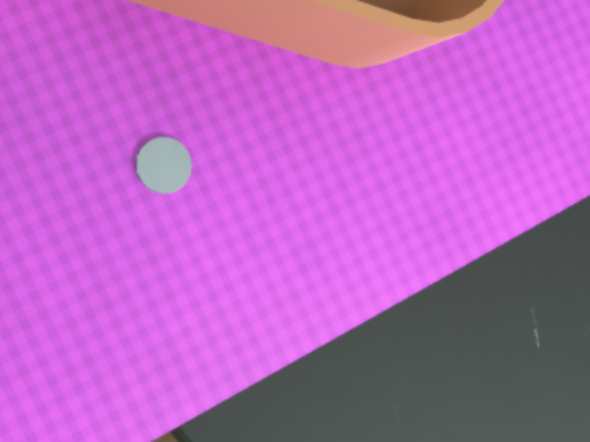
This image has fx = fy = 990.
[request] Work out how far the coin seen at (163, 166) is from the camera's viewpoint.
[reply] approximately 40.3 centimetres
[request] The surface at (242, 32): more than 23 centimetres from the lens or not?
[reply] yes
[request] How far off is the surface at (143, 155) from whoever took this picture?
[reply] approximately 40.0 centimetres
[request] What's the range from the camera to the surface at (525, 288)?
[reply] approximately 47.0 centimetres
